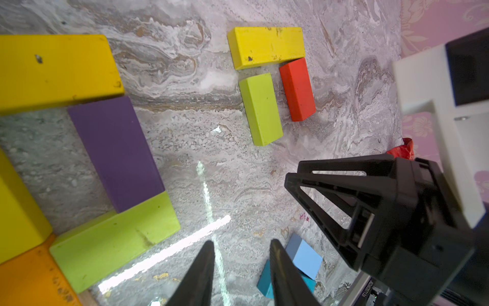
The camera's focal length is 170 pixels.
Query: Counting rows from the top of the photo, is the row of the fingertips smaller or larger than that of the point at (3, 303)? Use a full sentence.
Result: The row number is smaller for the fingertips.
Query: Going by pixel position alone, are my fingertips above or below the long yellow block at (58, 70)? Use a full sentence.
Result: In the picture, the fingertips are below the long yellow block at (58, 70).
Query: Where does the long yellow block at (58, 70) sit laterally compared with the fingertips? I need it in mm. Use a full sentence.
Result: Lining my fingers up with the long yellow block at (58, 70) takes a sideways move of 91 mm left.
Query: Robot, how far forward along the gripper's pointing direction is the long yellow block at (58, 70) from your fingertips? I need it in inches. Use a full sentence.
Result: Counting only the direction the gripper points, the long yellow block at (58, 70) is ahead of the jaw tips by 1.2 in.
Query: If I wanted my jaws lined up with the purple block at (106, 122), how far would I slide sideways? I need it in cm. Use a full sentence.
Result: With respect to the gripper tips, the lateral displacement of the purple block at (106, 122) is 7.7 cm left.
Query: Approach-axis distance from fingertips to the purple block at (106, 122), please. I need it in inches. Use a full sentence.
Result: In the pointing direction, the distance still to close between the jaws and the purple block at (106, 122) is 1.2 in.
